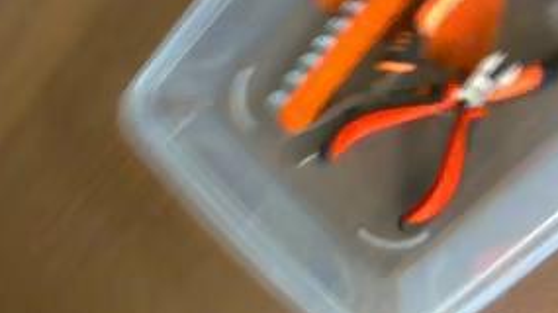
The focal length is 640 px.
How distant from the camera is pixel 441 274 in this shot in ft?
1.302

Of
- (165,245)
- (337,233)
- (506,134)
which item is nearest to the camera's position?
(506,134)

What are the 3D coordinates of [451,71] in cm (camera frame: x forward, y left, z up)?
(37.4, -9.2, 4.8)

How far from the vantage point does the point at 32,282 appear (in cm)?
45.9

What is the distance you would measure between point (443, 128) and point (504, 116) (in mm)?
32

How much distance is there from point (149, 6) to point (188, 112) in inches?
3.81

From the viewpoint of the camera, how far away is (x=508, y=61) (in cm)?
37.4

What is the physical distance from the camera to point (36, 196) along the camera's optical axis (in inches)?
17.75

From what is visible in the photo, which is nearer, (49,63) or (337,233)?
(337,233)

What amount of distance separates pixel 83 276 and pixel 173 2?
206mm

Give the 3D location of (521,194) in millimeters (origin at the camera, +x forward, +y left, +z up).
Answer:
(383, -130, -20)

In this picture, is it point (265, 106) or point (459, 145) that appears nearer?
point (459, 145)

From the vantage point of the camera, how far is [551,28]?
0.371 m

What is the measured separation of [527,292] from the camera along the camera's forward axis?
15.28 inches

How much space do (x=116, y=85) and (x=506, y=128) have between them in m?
0.243

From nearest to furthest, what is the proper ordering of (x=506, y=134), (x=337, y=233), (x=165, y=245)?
1. (x=506, y=134)
2. (x=337, y=233)
3. (x=165, y=245)

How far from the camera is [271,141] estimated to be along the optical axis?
16.10 inches

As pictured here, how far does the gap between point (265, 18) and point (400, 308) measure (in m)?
0.186

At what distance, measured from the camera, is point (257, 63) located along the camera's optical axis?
40.3 cm

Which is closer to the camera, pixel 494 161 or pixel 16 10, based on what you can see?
pixel 494 161

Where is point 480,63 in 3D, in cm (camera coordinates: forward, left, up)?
(37.1, -10.7, 5.1)

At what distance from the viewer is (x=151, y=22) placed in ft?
1.373
